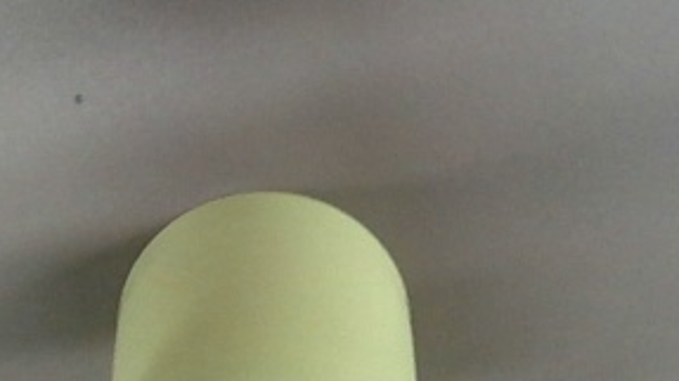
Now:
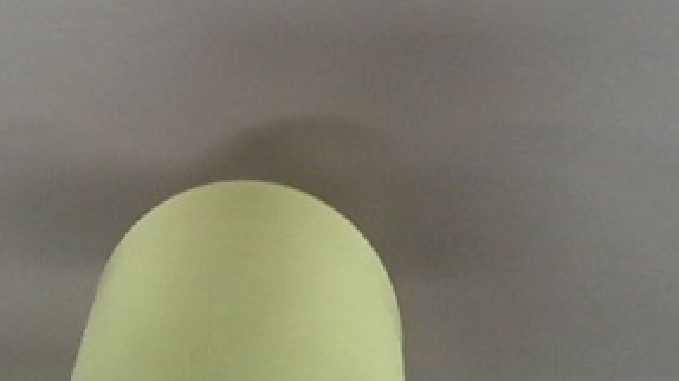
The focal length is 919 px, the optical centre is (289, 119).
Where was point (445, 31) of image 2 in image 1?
[277, 100]
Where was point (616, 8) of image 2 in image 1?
[446, 33]
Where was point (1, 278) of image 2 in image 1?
out of view
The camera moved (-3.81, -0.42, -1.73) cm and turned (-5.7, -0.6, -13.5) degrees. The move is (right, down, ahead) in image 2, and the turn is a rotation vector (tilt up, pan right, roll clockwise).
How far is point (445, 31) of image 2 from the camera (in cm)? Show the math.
In image 1: (277, 100)
Lens distortion: small
Without the rotation = (277, 100) rotated by (5.7, 0.6, 13.5) degrees = (302, 8)
Disparity in x = 302 - 445 = -143 px
Pixels from centre = 302 - 289 = 13 px
Depth = (focal length * move right - pixels from centre * move ahead) / disparity = (919 * (-3.81) - 13 * (-1.73)) / (-143) = (-3501.39 - (-22.49)) / (-143) = -3478.9 / (-143) = 24.3 cm
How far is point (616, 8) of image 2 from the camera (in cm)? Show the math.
In image 1: (446, 33)
Lens distortion: small
Without the rotation = (446, 33) rotated by (5.7, 0.6, 13.5) degrees = (485, -19)
Disparity in x = 485 - 616 = -131 px
Pixels from centre = 485 - 289 = 196 px
Depth = (focal length * move right - pixels from centre * move ahead) / disparity = (919 * (-3.81) - 196 * (-1.73)) / (-131) = (-3501.39 - (-339.08)) / (-131) = -3162.31 / (-131) = 24.1 cm
